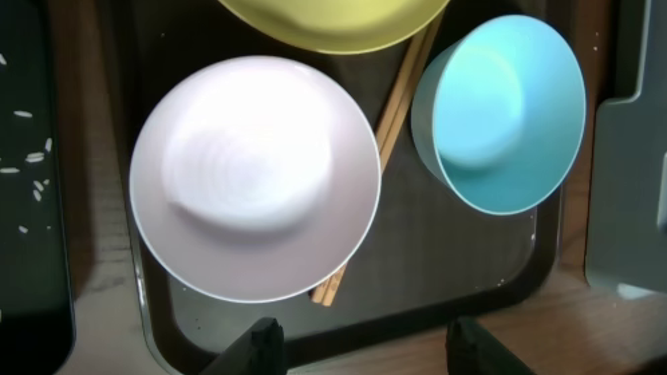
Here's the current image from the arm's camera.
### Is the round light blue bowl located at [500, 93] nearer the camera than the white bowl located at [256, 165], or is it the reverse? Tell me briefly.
Going with the white bowl.

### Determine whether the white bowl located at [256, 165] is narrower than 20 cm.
Yes

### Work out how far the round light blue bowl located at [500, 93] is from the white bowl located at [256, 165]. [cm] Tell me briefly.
~17.9 cm

